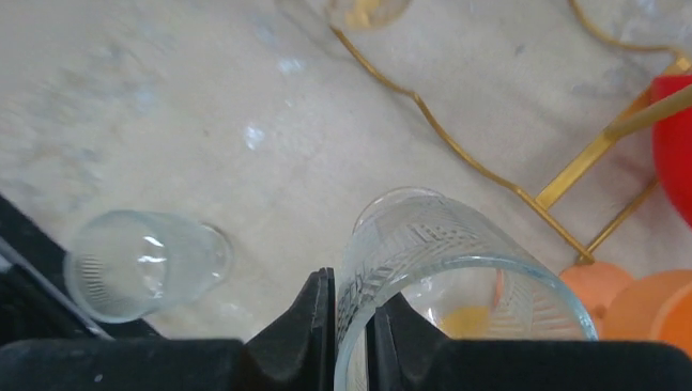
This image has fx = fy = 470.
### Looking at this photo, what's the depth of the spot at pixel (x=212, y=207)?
About 40 centimetres

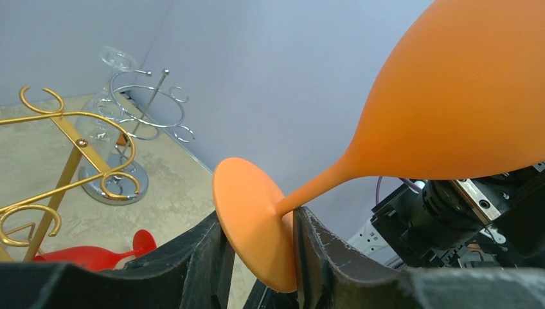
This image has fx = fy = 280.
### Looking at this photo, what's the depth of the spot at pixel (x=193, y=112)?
About 91 centimetres

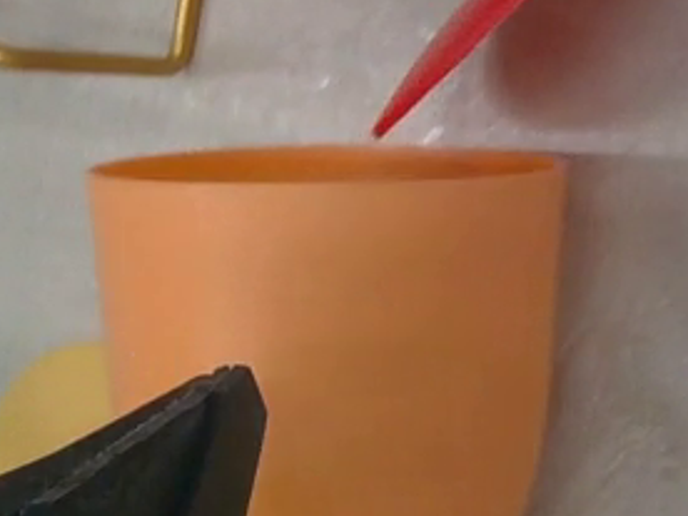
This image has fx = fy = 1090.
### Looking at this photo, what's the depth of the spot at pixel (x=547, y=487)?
About 24 centimetres

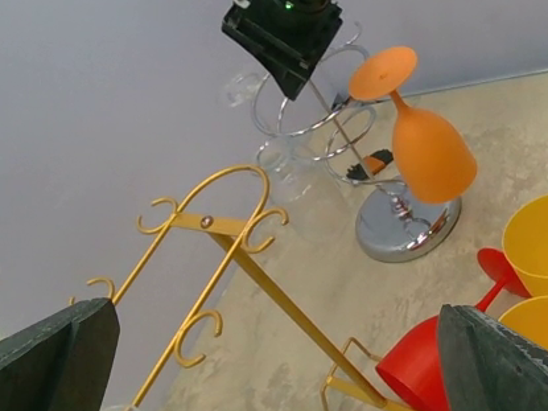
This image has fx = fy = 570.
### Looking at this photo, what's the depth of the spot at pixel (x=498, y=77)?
About 91 centimetres

